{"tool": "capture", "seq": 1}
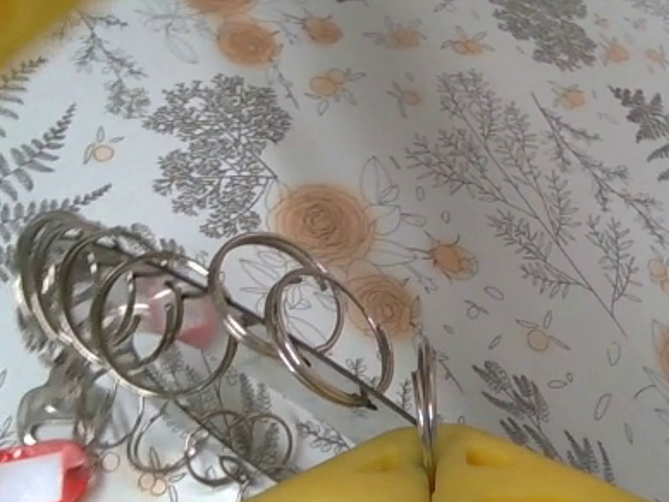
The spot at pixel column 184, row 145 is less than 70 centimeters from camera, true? yes
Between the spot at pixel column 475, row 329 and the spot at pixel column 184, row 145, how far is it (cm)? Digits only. 14.1
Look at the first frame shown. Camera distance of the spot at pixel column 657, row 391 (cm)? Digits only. 26.3
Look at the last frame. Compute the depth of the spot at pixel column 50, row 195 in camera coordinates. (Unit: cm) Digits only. 26.4
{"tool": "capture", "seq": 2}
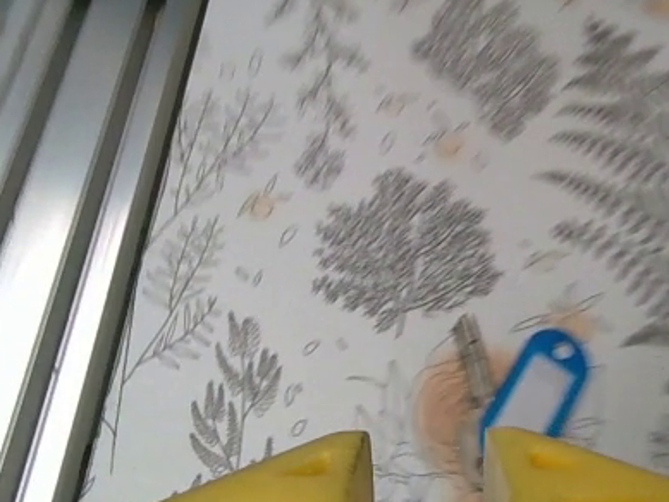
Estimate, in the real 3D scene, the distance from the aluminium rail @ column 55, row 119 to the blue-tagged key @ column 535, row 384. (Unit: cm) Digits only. 19.7
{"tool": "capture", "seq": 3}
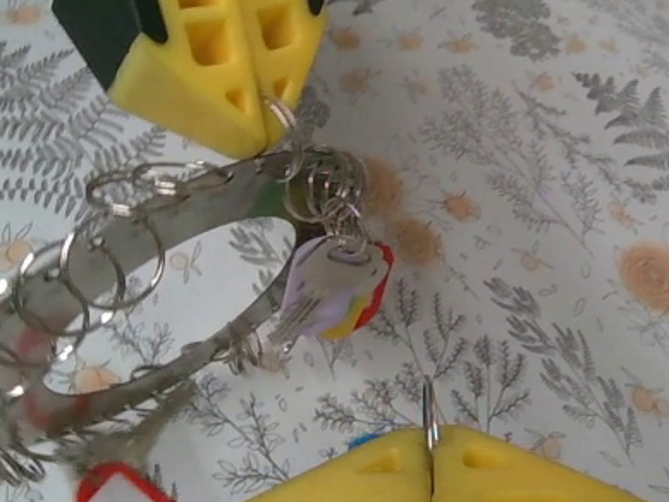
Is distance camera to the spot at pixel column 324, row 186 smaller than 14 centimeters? no
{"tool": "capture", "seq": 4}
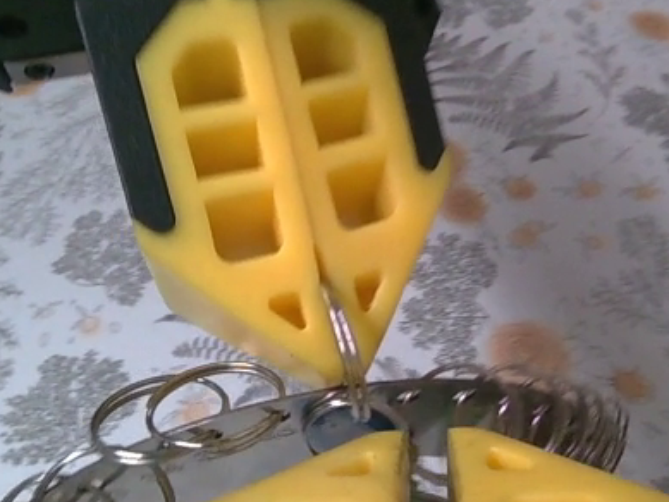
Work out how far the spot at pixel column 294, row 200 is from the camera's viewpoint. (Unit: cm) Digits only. 10.5
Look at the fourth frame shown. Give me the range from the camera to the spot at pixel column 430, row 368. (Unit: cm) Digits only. 34.3
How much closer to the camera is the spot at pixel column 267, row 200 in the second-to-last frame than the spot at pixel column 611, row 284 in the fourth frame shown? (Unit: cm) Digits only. 18.0
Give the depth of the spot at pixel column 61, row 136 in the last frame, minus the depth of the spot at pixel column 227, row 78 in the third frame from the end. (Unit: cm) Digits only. 19.9
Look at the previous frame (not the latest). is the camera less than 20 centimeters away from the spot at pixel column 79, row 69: no
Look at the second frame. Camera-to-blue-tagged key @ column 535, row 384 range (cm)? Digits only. 20.8
